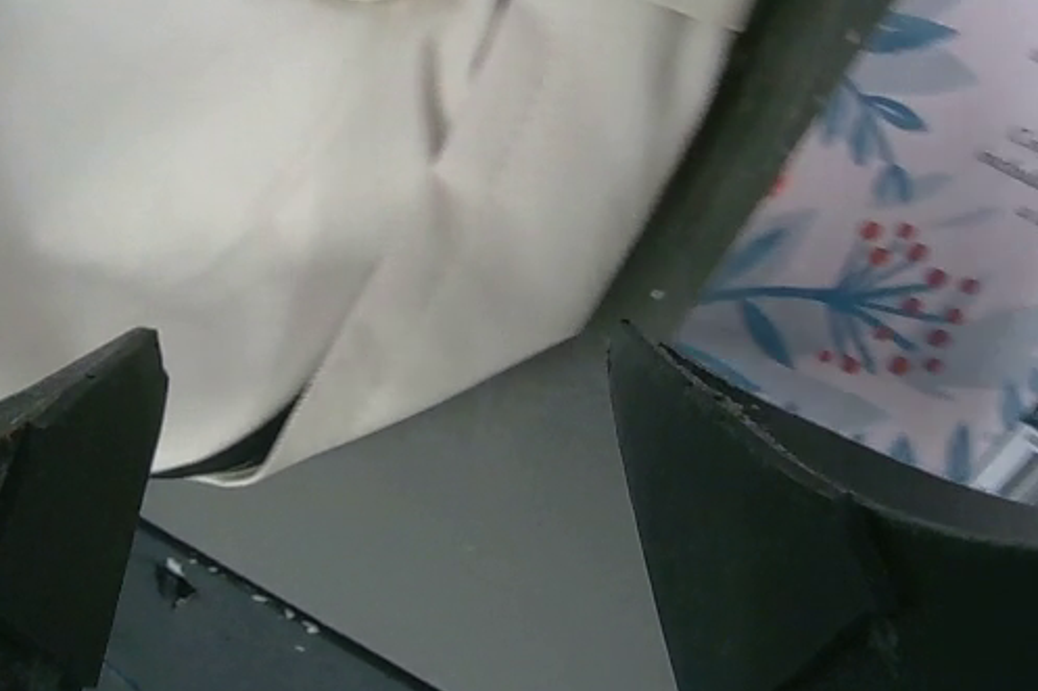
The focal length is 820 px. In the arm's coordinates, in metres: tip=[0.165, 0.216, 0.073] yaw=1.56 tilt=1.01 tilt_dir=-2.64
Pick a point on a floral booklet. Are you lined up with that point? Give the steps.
Floral booklet: at (951, 268)
Spot straight below the gripper: (506, 317)
Offset right in the image ≈ 0.084 m
Offset up in the image ≈ 0.016 m
Image right, in the arm's axes = (cos(yaw), sin(yaw)) = (cos(1.56), sin(1.56)) = (0.011, 1.000)
Image up, in the arm's axes = (-sin(yaw), cos(yaw)) = (-1.000, 0.011)
Move = offset right · image right + offset up · image up = 0.084 · (0.011, 1.000) + 0.016 · (-1.000, 0.011) = (-0.015, 0.084) m
Target = tip + move = (0.165, 0.216) + (-0.015, 0.084) = (0.150, 0.300) m
Distance to move = √((-0.015)² + 0.084²) = 0.085 m
Lined up (within 0.02 m)? 0.085 ≥ 0.02, so no
